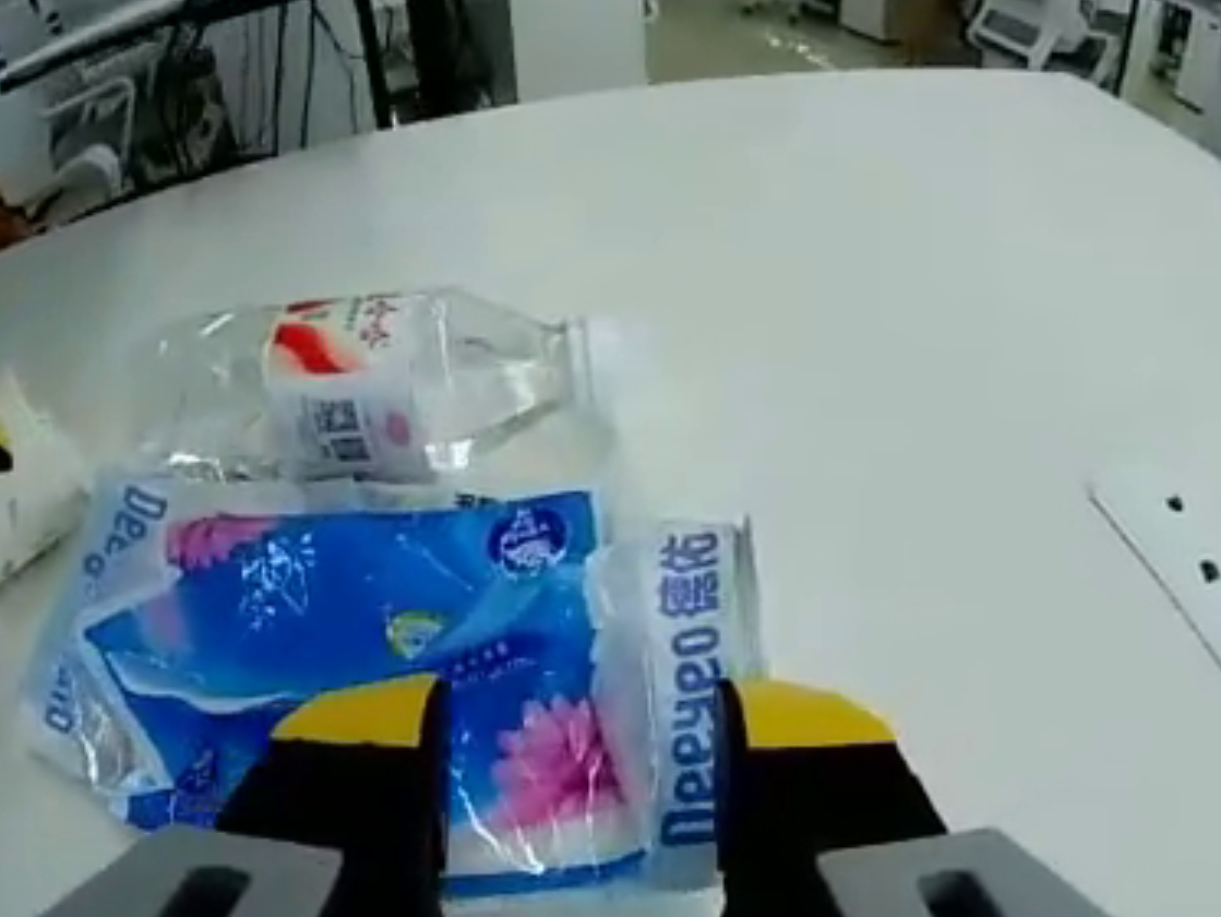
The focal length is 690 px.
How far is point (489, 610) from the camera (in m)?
0.140
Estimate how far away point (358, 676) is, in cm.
14.1
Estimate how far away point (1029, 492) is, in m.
0.207
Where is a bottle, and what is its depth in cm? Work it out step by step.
Position in the image: (453, 391)
Edges: (368, 296), (368, 479)
Size in the image = 479 - 296 = 183 px
Physical size: about 5.9 cm
Distance from the camera = focal length * physical size / size in the image = 690 * 5.9 / 183 = 22.2 cm
